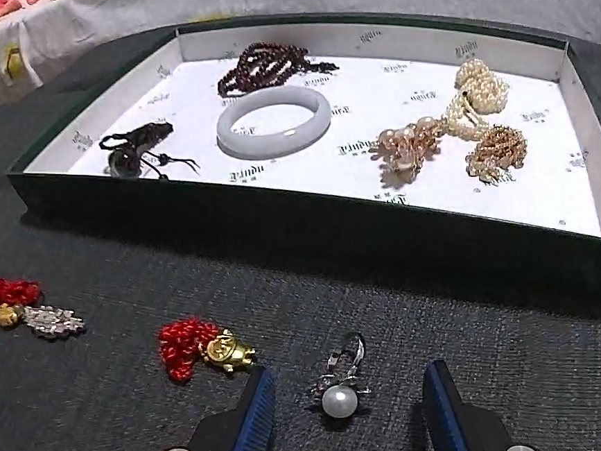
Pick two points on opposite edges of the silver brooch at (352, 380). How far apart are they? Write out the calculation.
True size ≈ 1.8 cm
Edges: (327, 364), (370, 391)
Size in pixels = √((370 − 327)² + (391 − 364)²) = 51 px
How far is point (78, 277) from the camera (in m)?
0.178
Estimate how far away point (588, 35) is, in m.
0.367
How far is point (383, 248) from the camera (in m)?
0.159
